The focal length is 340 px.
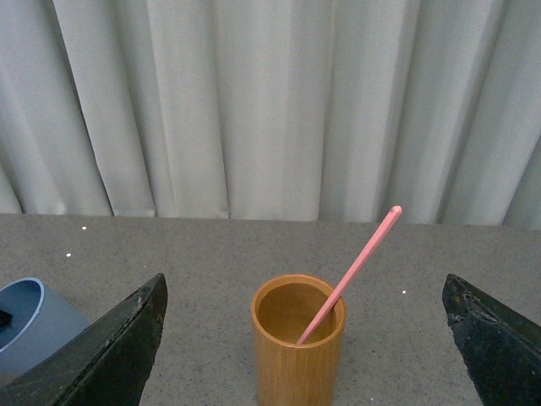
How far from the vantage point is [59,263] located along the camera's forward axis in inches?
21.01

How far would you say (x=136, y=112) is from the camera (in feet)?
1.861

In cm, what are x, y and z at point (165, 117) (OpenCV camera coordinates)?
(-16.7, -14.2, 52.8)

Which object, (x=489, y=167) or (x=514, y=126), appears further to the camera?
(x=489, y=167)

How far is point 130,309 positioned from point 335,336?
0.218 meters

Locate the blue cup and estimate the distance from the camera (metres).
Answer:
[34, 326], 0.314 metres

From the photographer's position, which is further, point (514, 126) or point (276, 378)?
point (514, 126)

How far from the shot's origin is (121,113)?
1.763ft

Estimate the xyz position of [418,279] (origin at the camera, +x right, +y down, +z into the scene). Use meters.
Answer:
(0.220, 0.109, 0.503)

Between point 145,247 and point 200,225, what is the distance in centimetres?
10.4

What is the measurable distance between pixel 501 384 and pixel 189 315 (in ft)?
1.362

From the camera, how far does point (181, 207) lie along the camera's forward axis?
0.632 metres

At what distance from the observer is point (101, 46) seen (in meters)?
0.483

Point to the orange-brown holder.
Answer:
(298,342)

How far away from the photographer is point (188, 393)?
1.168 feet

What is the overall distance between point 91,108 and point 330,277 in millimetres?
452

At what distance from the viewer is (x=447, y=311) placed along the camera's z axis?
9.9 cm

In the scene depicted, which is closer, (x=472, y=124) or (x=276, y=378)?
(x=276, y=378)

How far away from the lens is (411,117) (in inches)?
22.74
